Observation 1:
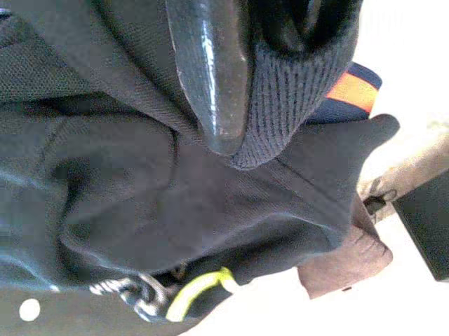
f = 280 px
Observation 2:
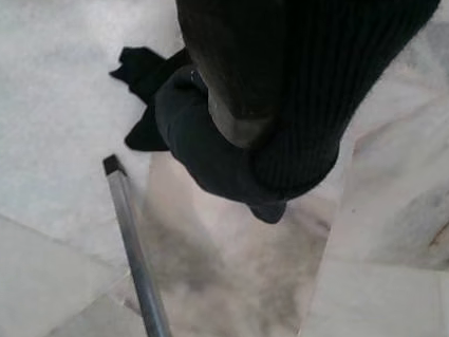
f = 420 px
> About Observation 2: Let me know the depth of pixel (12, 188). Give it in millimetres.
613 mm
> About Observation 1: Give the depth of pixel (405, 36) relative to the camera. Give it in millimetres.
795 mm
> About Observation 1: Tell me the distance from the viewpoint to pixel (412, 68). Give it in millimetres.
854 mm
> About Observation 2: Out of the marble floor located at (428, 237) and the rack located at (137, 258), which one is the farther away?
the marble floor
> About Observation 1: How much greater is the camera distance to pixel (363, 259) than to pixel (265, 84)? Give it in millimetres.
707 mm
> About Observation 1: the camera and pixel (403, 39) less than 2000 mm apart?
yep
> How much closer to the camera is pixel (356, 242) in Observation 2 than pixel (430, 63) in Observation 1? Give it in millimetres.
182 mm
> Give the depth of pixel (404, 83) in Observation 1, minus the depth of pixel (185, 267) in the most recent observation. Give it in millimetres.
229 mm
